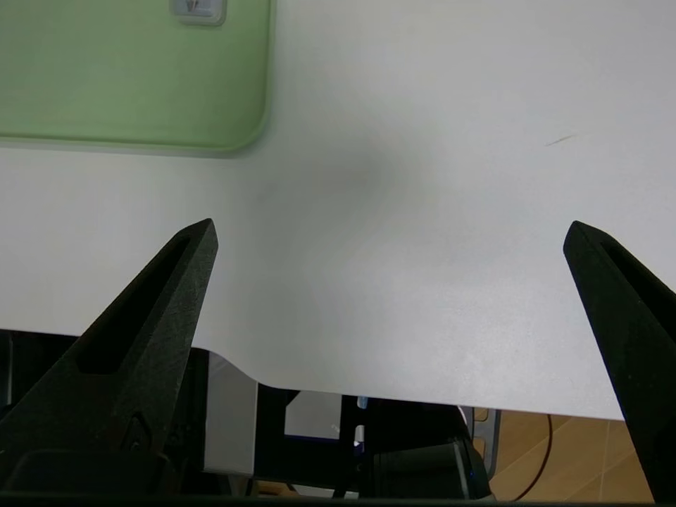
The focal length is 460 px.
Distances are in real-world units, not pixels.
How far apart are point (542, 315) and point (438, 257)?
0.268 ft

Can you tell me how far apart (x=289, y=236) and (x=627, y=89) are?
247 millimetres

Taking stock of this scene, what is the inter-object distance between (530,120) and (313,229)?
0.165 metres

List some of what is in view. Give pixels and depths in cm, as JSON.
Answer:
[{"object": "white table", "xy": [459, 210], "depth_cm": 31.2}]

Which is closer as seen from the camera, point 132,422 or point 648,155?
point 132,422

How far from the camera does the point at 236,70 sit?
32.4cm

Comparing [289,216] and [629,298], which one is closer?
[629,298]

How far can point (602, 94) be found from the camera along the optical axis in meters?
0.297

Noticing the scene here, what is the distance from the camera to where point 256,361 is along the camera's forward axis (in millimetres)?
336

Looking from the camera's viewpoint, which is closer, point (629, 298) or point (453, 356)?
point (629, 298)

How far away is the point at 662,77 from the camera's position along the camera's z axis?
11.49 inches

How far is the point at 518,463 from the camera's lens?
1.063 metres

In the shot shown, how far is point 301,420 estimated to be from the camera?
1.454 ft

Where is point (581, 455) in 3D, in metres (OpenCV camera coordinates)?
(0.570, 0.474, 1.044)

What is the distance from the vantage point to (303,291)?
12.91 inches

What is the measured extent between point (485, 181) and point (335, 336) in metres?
0.150

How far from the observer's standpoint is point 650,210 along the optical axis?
11.69 inches

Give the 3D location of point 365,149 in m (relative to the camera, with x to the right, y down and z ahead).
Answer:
(0.019, -0.072, 0.317)
